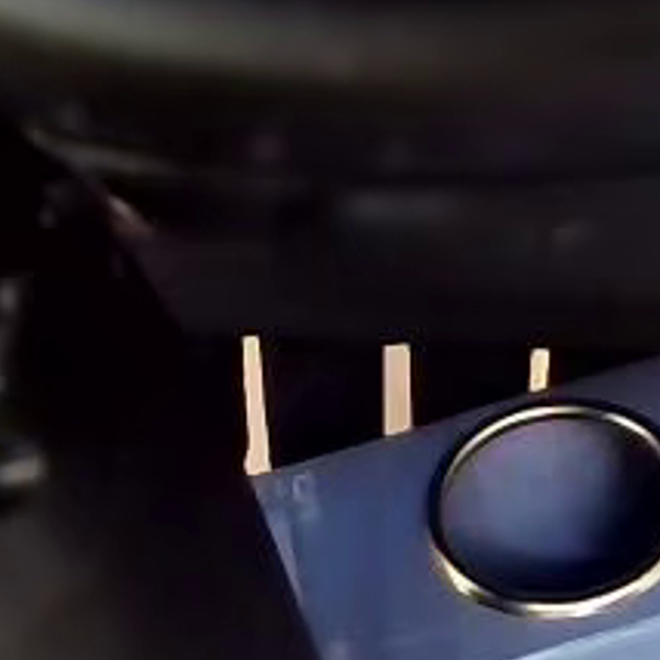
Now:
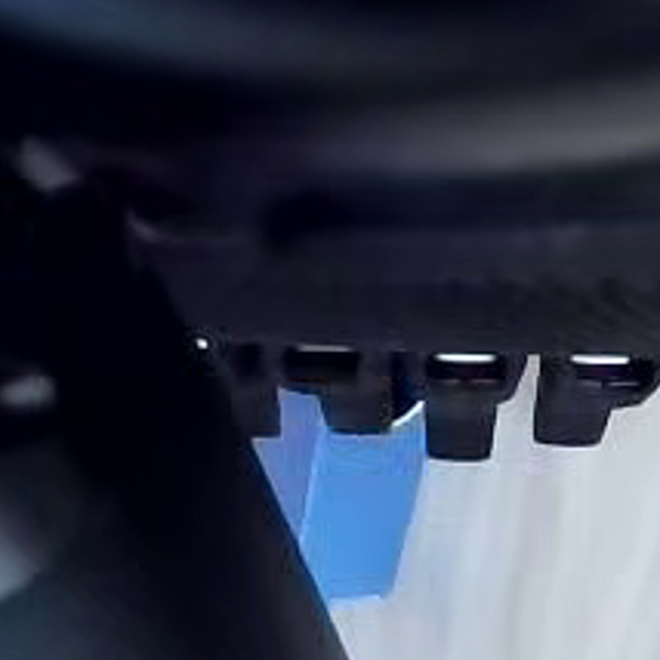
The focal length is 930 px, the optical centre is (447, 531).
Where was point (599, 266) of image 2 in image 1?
on the gripper
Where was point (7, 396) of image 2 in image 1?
on the gripper
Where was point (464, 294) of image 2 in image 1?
on the gripper
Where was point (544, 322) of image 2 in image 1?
on the gripper
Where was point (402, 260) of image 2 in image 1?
on the gripper
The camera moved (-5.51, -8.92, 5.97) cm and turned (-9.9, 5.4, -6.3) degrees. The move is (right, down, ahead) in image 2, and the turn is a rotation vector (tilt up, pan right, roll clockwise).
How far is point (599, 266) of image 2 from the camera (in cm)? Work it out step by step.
Same point in image 1: it moves with the camera, so can't triangulate
Depth by eye ≈ 6.3 cm
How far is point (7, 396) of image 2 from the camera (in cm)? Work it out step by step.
Same point in image 1: it moves with the camera, so can't triangulate
Depth by eye ≈ 5.0 cm
